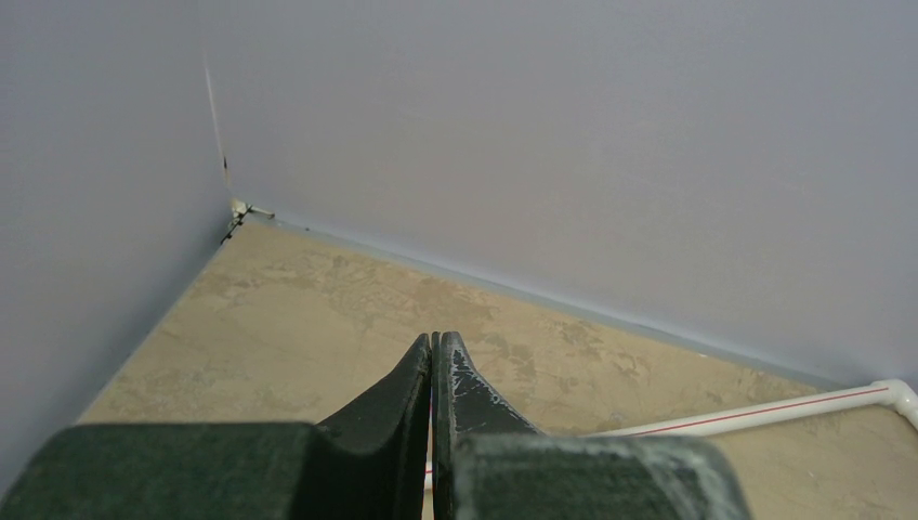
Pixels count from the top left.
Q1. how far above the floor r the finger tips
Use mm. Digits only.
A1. 374

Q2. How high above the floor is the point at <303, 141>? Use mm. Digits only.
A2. 138

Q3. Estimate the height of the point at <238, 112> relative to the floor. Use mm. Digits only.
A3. 152

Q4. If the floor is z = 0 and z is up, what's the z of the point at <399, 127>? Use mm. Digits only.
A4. 198

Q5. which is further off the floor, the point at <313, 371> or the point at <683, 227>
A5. point at <683, 227>

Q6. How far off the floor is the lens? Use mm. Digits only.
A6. 499

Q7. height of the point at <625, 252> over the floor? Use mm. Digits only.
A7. 119

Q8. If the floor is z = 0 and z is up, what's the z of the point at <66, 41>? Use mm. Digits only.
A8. 287

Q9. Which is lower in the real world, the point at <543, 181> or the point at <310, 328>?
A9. point at <310, 328>

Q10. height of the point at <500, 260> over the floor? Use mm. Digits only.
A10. 40

